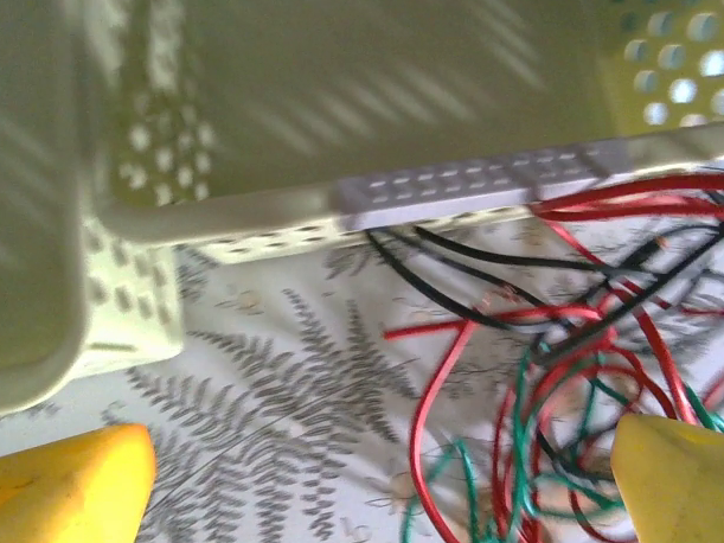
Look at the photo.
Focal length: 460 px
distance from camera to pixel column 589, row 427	7.3 in
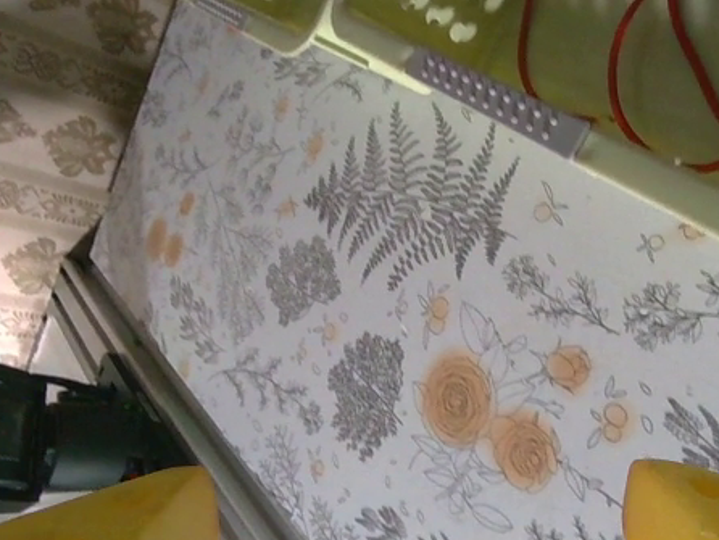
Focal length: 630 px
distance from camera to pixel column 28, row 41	25.4 in
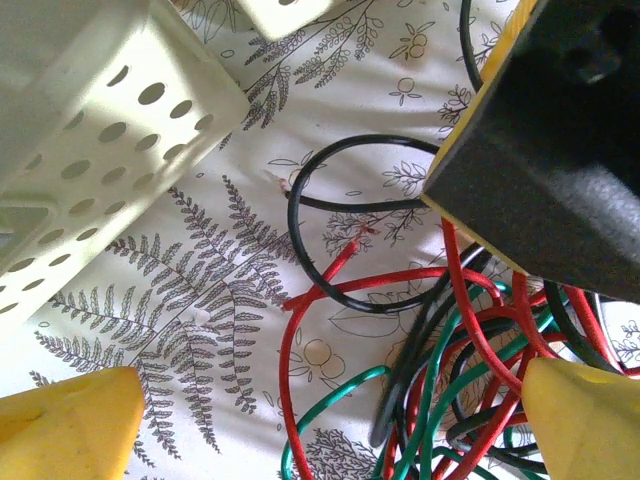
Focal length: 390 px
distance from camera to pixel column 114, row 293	6.4 in
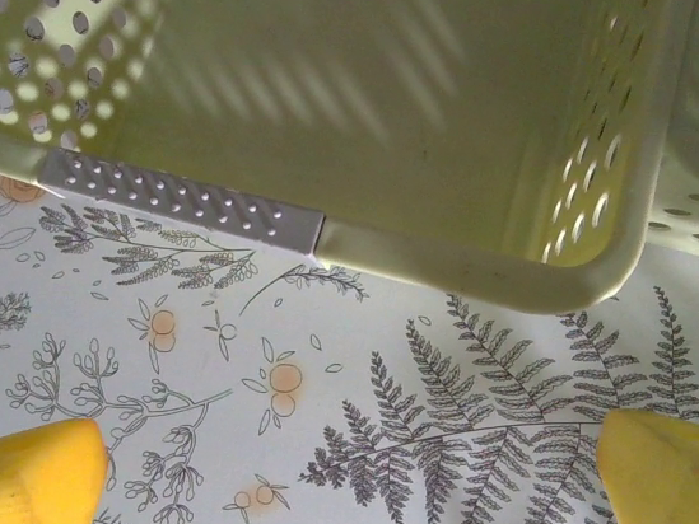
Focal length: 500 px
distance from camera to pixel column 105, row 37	8.1 in
